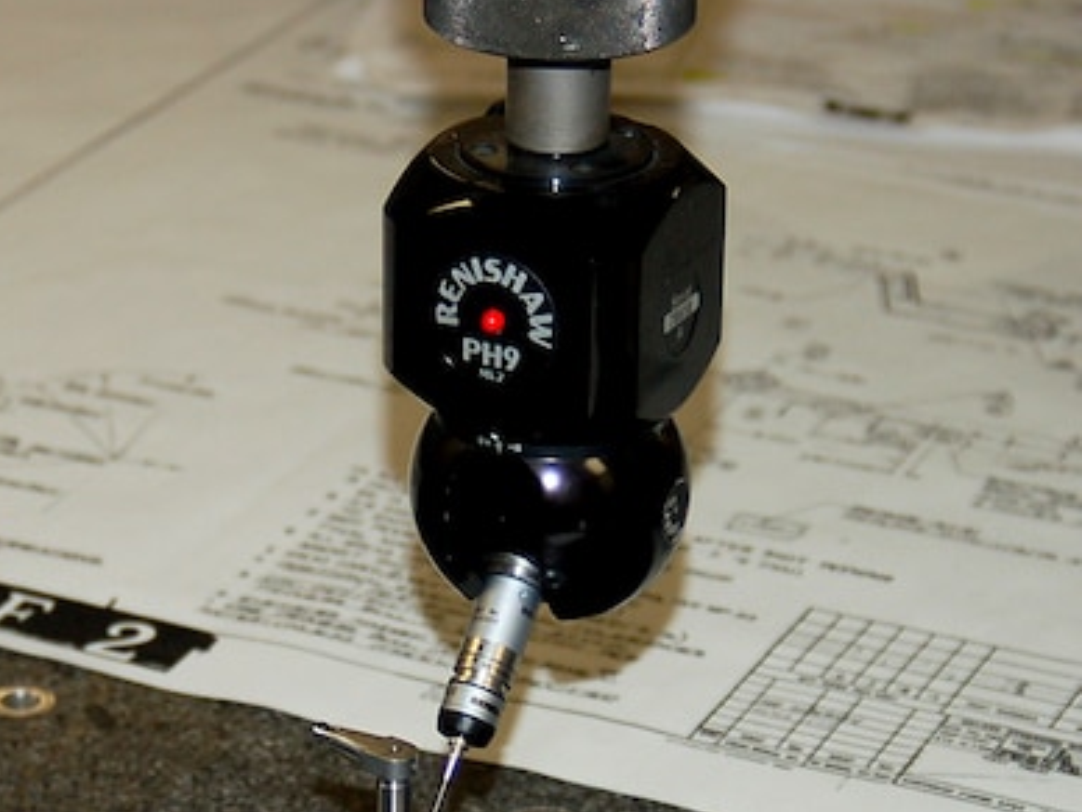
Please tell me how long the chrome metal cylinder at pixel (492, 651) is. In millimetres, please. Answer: 37 mm.
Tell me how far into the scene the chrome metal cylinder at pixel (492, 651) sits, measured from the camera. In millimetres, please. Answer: 910 mm.
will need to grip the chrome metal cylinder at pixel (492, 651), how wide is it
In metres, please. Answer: 0.011 m.
